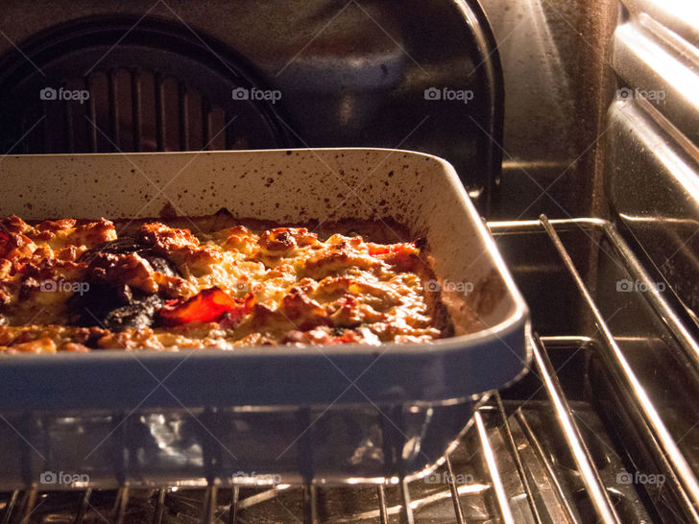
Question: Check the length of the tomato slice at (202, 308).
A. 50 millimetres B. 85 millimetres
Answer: A.

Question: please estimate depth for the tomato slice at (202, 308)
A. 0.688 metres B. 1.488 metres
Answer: A.

